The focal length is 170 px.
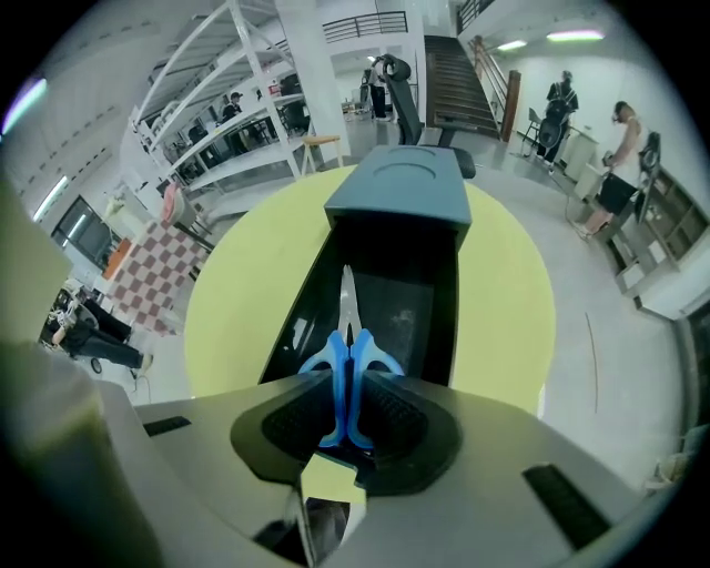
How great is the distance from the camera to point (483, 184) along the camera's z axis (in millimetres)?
1124
